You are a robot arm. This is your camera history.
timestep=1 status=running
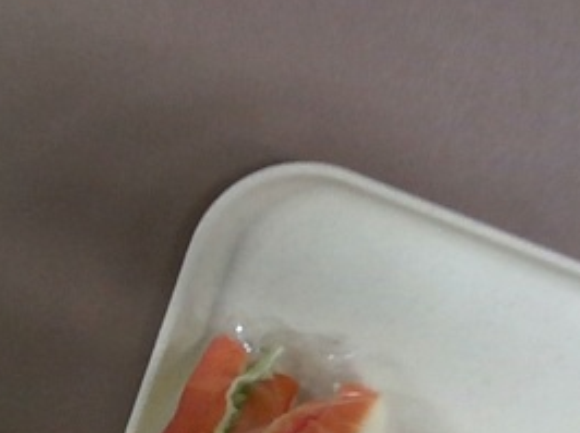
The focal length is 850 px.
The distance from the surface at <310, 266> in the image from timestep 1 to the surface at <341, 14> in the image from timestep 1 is 72 mm.
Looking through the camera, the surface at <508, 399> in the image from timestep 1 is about 241 mm away.
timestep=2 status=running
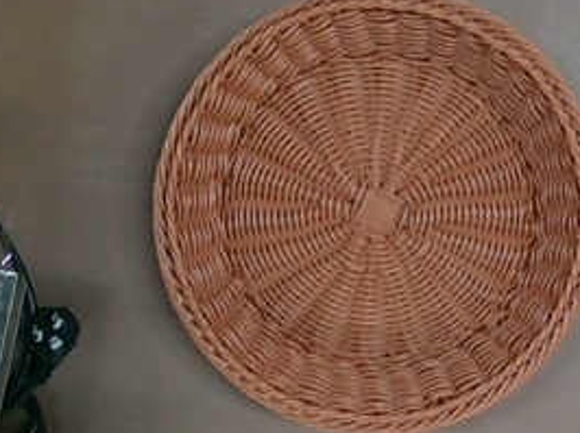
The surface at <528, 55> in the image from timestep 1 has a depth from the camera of 234 mm.
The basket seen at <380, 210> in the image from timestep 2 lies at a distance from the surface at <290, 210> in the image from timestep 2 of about 62 mm.
